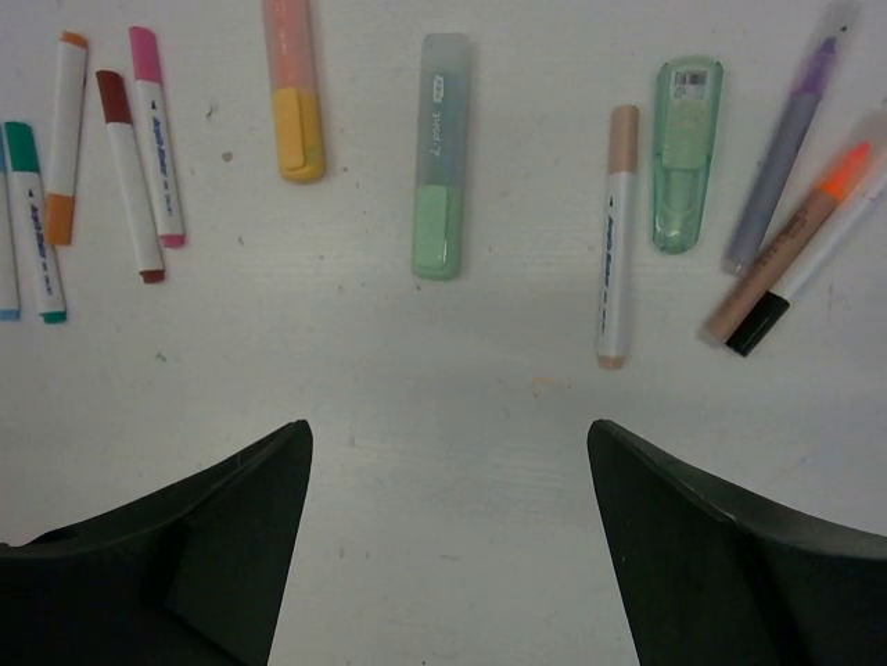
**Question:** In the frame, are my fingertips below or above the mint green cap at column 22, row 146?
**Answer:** below

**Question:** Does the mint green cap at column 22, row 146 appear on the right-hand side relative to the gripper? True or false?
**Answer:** false

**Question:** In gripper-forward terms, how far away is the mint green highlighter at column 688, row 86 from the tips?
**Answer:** about 16.1 cm

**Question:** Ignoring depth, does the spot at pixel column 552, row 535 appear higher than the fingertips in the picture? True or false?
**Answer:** false

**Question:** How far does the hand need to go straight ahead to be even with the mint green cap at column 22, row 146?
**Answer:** about 21.6 cm

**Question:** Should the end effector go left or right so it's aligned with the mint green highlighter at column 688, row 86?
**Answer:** right

